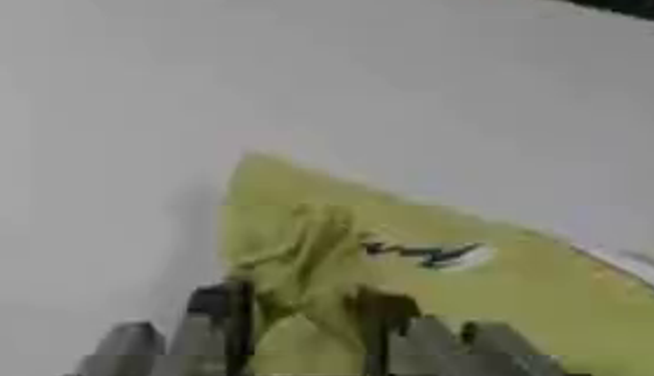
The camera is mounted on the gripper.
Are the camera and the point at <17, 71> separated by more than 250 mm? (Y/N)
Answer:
Y.
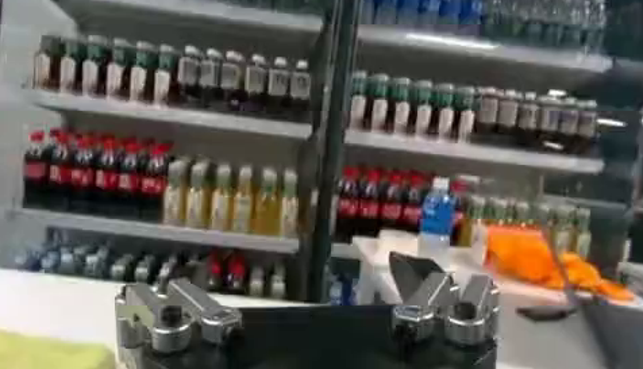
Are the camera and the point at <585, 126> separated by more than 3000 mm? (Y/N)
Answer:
N.
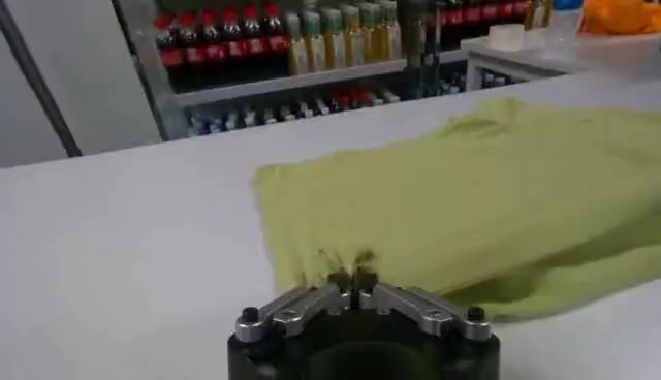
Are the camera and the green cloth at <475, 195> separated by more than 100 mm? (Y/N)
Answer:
Y.
